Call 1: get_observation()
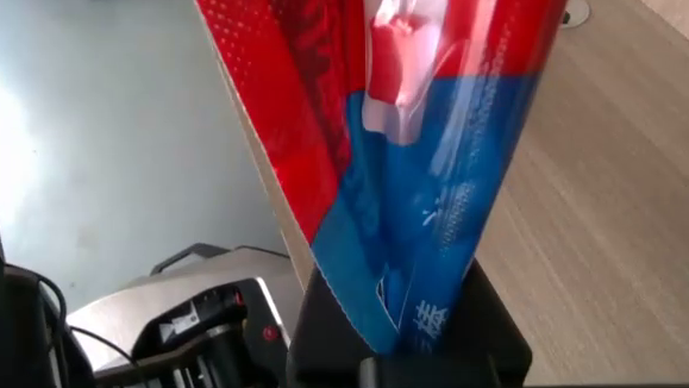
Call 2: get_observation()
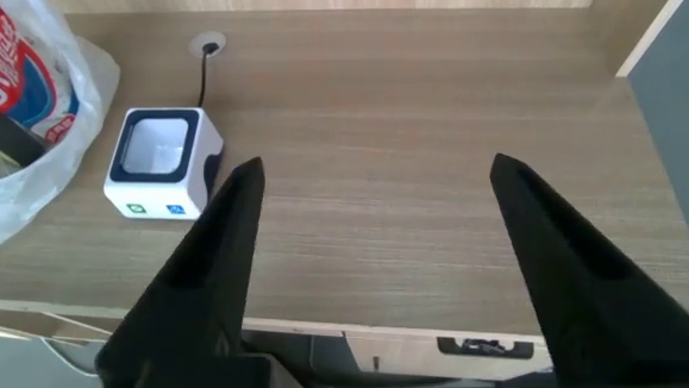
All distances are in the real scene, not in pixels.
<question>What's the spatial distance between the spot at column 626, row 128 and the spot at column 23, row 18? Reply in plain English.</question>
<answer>Straight line: 77 cm.</answer>
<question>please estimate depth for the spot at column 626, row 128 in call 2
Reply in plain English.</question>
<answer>Looks like 47 cm.</answer>
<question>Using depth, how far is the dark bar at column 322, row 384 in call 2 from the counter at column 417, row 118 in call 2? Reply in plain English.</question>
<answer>About 77 cm, straight-line.</answer>
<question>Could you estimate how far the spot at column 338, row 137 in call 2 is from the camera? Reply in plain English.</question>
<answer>The spot at column 338, row 137 in call 2 sits about 49 cm away.</answer>
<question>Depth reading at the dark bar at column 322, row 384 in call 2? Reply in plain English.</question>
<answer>It's about 98 cm away.</answer>
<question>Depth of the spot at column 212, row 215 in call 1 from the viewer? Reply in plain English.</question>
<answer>About 125 cm from the camera.</answer>
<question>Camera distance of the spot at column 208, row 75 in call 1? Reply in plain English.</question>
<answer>Depth: 150 cm.</answer>
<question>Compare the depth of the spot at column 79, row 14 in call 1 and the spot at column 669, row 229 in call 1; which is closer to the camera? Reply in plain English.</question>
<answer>The nearer one is the spot at column 669, row 229 in call 1.</answer>
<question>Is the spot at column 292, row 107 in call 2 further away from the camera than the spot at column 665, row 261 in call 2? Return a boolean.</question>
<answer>True</answer>
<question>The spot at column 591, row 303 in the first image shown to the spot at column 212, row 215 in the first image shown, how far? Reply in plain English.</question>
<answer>About 112 cm.</answer>
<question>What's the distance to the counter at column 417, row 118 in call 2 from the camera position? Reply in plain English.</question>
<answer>Somewhere near 50 cm.</answer>
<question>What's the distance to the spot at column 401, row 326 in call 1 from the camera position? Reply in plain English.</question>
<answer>I'd say 7 cm.</answer>
